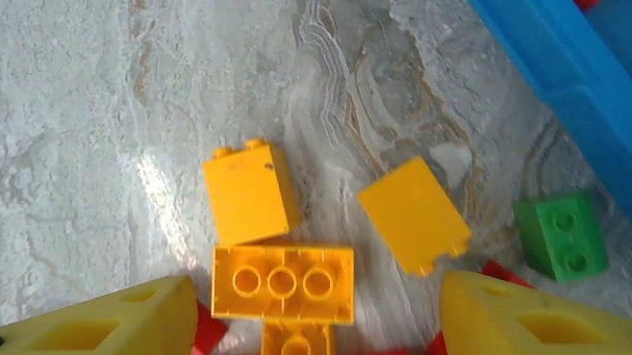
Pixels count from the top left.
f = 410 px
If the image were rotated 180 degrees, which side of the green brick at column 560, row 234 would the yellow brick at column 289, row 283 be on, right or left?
Right.
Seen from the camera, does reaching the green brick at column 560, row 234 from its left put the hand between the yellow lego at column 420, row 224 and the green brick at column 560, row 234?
Yes.
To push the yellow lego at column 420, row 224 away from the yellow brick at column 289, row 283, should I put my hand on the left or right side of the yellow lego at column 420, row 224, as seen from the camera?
Left.
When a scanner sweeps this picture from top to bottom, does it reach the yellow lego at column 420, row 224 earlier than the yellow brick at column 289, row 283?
Yes.
